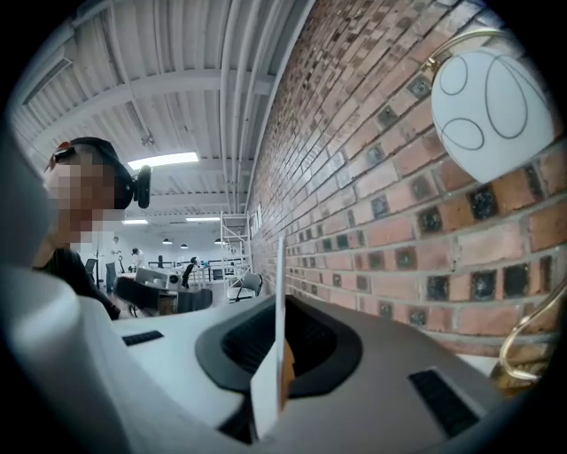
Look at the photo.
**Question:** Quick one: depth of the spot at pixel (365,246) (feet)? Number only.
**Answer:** 1.0

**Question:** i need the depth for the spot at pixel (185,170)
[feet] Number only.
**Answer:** 7.4

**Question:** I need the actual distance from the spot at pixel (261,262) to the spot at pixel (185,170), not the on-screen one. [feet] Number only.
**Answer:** 7.8

